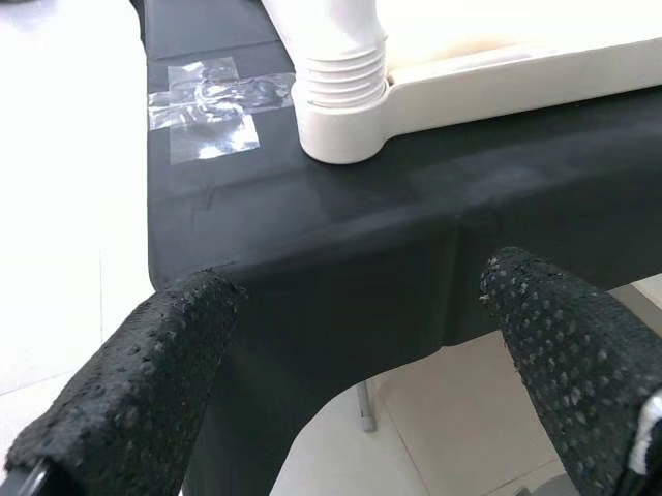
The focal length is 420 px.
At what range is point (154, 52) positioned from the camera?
38.9 centimetres

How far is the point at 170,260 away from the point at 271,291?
0.192 ft

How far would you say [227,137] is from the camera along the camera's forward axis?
29.8 cm

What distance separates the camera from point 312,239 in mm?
245

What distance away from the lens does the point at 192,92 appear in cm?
34.1

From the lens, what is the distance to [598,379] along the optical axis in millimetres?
64

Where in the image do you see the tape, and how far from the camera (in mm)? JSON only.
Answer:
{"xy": [212, 112], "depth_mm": 321}

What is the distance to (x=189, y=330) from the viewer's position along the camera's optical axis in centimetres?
7.5

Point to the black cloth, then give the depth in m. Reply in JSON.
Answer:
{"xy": [340, 249], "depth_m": 0.249}

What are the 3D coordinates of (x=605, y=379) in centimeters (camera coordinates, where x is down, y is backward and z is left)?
(1.9, -6.2, -4.0)

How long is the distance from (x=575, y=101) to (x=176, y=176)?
1.012 feet

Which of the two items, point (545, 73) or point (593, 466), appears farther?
point (545, 73)

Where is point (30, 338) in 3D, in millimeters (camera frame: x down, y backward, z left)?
(191, -904, 658)

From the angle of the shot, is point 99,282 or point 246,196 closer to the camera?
point 246,196

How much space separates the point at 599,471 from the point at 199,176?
258 mm

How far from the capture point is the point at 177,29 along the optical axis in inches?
16.53

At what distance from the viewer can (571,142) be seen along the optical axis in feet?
0.99

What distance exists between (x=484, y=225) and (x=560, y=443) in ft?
0.68

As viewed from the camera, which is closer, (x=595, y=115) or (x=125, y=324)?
(x=125, y=324)
